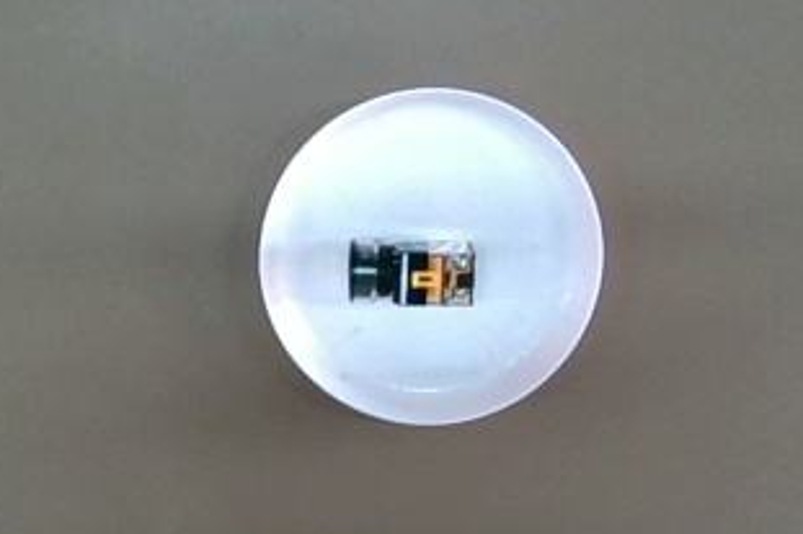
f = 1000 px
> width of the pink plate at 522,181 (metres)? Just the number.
0.187
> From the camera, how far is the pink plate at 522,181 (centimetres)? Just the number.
54.4
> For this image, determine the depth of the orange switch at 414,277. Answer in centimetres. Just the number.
52.9
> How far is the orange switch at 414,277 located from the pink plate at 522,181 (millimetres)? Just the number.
81
